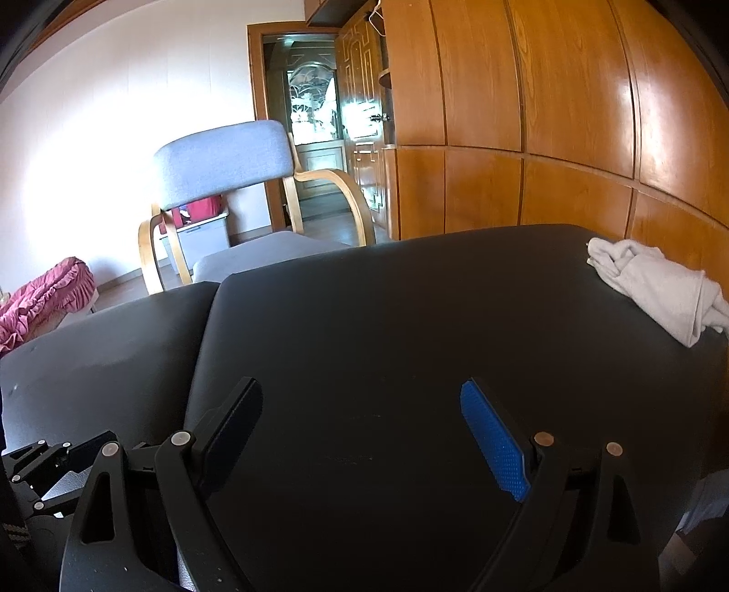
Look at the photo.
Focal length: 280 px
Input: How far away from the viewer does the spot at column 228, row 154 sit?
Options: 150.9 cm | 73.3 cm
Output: 73.3 cm
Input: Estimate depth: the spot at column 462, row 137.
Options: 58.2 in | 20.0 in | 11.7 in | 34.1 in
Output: 34.1 in
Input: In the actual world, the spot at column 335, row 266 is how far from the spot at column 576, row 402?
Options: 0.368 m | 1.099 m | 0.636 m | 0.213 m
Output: 0.368 m
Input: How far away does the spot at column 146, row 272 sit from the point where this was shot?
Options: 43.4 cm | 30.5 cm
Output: 43.4 cm
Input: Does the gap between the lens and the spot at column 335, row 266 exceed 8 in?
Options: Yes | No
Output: Yes
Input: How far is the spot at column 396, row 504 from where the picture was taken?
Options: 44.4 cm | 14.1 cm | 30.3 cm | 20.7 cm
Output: 14.1 cm
